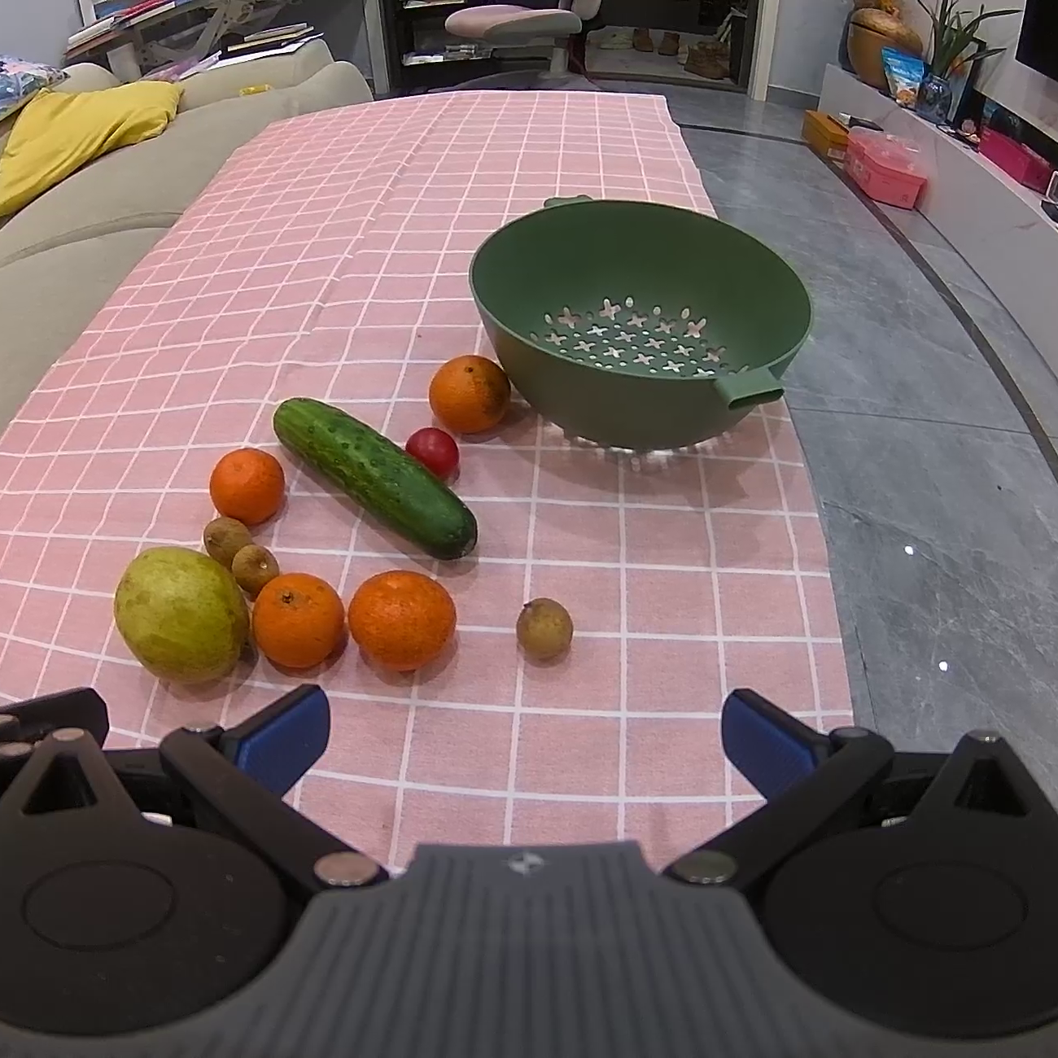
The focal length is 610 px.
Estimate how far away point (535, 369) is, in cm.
29.3
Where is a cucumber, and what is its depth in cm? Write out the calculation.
Position in the image: (389, 483)
Edges: (356, 502), (398, 446)
Span in pixels = sqrt((398 - 356)**2 + (502 - 446)**2) = 70 px
Real span ~ 3.5 cm
Depth = focal length * real span / span in pixels = 610 * 3.5 / 70 = 30.5 cm
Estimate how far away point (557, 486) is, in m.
0.34
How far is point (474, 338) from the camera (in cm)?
40.9
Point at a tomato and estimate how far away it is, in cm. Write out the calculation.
Position in the image: (430, 446)
Edges: (414, 432), (457, 467)
Span in pixels = sqrt((457 - 414)**2 + (467 - 432)**2) = 55 px
Real span ~ 3.1 cm
Depth = focal length * real span / span in pixels = 610 * 3.1 / 55 = 34.4 cm
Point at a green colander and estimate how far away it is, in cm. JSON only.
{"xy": [642, 325], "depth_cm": 41.4}
